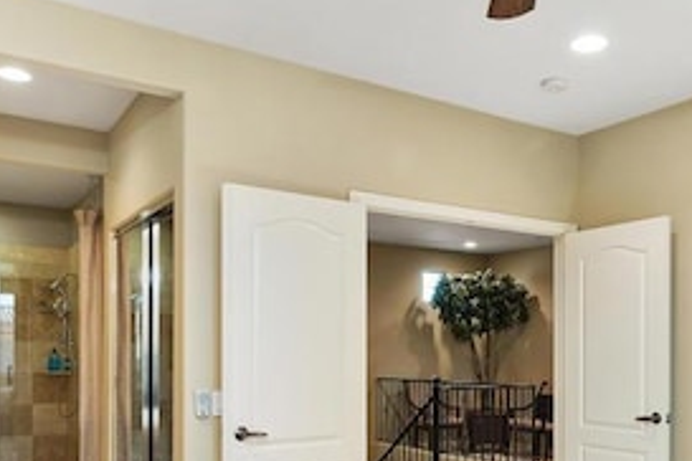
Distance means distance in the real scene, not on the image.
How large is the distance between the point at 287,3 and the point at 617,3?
1.37 metres

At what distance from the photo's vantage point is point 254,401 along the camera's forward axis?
3371mm

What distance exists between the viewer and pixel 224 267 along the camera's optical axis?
3.40 metres

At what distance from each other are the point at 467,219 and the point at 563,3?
5.06ft

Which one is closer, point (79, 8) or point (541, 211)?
point (79, 8)

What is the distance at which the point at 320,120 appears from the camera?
155 inches

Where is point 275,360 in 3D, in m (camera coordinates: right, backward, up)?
(-0.33, -3.46, -0.64)

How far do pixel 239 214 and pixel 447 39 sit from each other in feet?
4.12

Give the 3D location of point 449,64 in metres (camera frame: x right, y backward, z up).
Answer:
(0.54, -3.80, 0.81)

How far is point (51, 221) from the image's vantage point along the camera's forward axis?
23.1ft

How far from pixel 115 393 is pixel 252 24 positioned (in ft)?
8.39

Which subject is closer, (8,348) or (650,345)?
(650,345)

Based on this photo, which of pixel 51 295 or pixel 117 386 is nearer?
pixel 117 386

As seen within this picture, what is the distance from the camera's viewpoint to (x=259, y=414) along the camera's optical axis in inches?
133

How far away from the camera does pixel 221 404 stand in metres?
3.35

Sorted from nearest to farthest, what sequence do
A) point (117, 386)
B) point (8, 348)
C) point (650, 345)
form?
point (650, 345) → point (117, 386) → point (8, 348)

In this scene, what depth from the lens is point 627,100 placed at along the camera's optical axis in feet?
13.7

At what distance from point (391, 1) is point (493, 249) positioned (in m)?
6.62

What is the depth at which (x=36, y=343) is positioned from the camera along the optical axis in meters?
6.81

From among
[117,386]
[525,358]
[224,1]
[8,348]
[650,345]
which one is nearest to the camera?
[224,1]

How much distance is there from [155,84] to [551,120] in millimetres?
2380

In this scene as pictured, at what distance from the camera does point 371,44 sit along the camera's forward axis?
11.9ft

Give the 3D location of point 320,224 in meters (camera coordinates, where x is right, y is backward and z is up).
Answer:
(-0.11, -3.70, 0.01)
